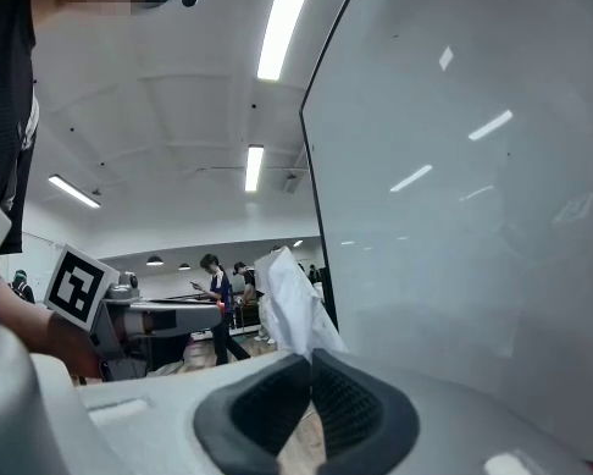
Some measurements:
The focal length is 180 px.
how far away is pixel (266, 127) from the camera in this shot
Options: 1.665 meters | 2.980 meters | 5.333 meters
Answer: 2.980 meters
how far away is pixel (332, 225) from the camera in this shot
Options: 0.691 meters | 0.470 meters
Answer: 0.470 meters
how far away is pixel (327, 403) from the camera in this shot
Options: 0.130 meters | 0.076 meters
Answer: 0.076 meters
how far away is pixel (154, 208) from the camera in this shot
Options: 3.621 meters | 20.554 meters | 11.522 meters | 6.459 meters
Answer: 3.621 meters
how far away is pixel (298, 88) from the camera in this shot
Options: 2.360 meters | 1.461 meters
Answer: 2.360 meters
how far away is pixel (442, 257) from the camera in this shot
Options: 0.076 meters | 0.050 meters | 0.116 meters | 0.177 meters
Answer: 0.177 meters
